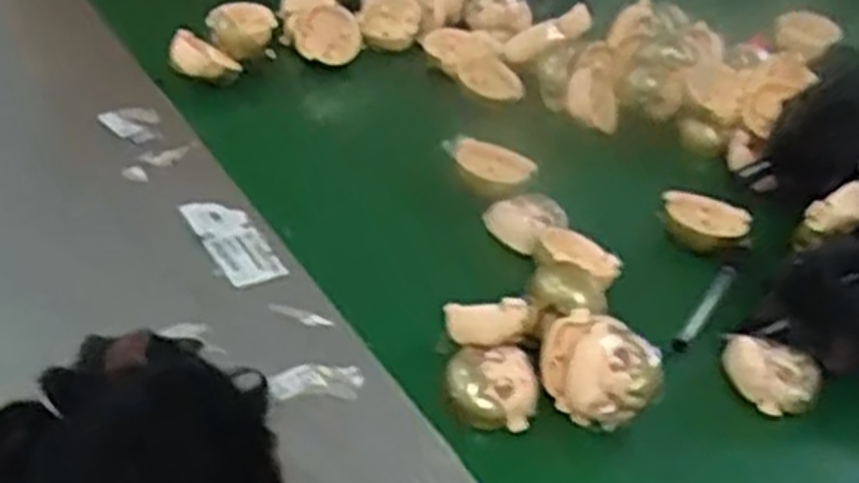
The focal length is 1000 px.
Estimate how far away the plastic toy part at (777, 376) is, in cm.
53.4
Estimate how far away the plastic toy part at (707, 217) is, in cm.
63.8
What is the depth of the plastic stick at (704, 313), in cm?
58.7
